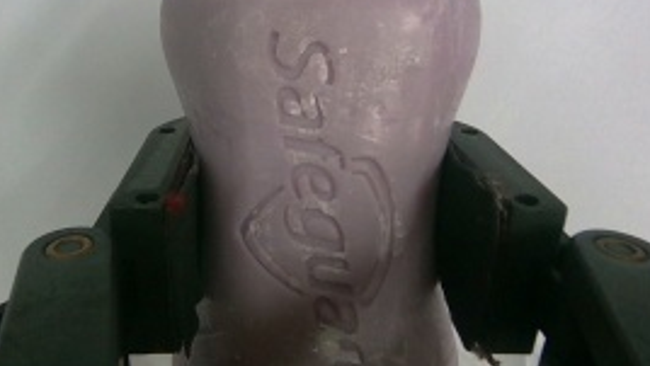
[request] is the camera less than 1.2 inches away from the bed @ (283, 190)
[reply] I don't see the bed anywhere in the frame.
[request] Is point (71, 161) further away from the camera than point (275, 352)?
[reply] yep
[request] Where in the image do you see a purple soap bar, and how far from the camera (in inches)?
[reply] (321, 168), 2.8 inches
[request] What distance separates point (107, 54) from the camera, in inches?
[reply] Somewhere near 6.2 inches.
